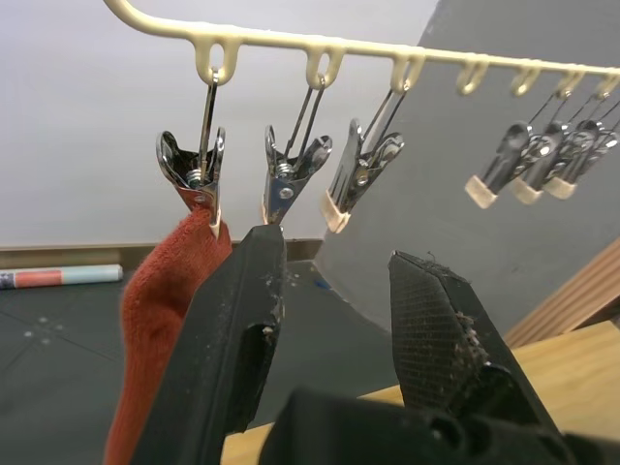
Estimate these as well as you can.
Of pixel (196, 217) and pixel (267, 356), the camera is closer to pixel (267, 356).
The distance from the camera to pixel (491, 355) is 64mm.
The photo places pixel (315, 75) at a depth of 155mm.
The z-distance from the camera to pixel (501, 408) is 63mm.
